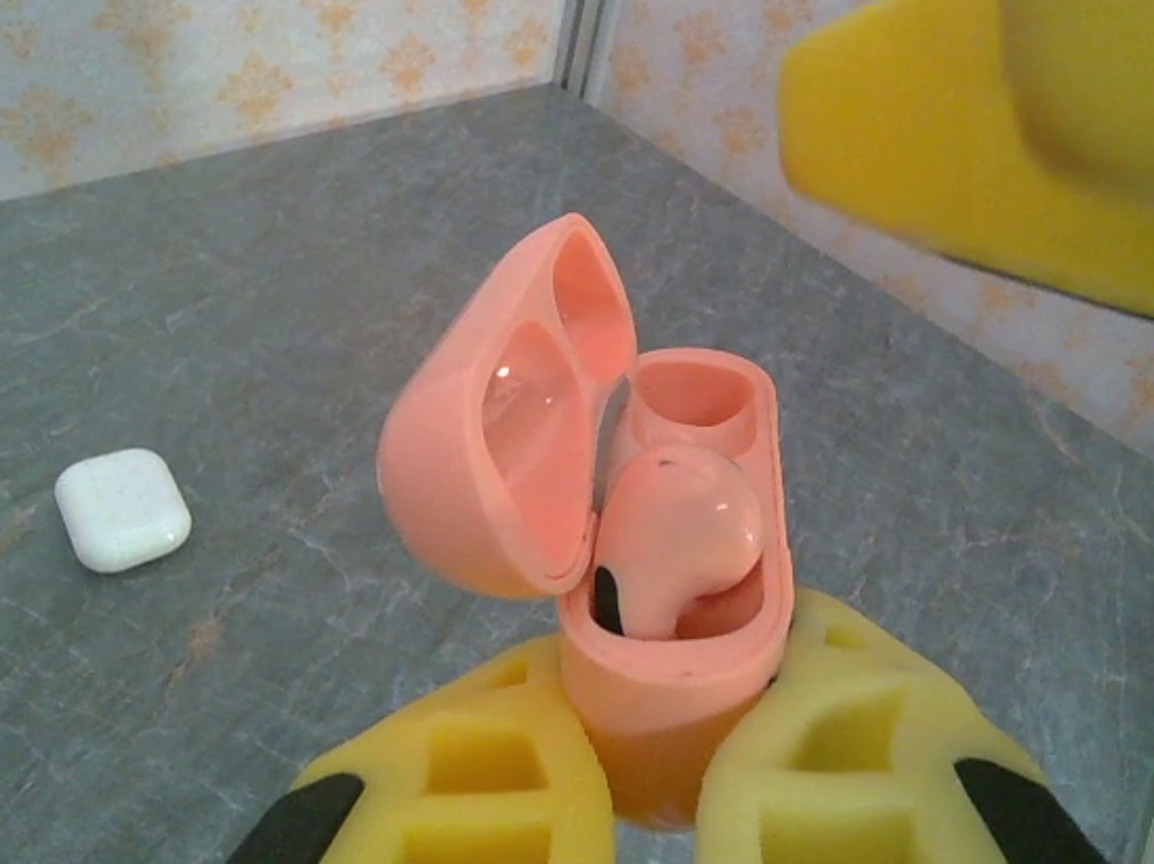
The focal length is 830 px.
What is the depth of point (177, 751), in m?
0.313
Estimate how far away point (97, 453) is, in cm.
39.8
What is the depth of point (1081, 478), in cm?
58.5
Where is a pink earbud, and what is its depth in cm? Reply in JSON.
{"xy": [682, 522], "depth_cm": 7.3}
